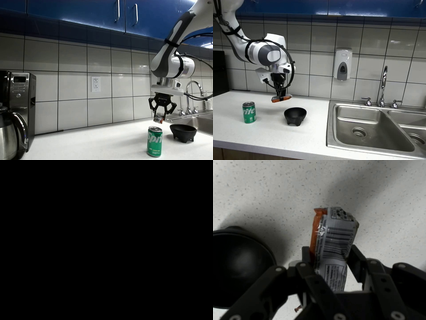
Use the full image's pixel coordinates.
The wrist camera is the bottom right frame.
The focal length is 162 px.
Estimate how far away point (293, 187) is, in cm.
24.3
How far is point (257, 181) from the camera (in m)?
0.229
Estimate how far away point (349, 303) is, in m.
0.087
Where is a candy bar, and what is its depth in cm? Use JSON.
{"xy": [334, 247], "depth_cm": 14.8}
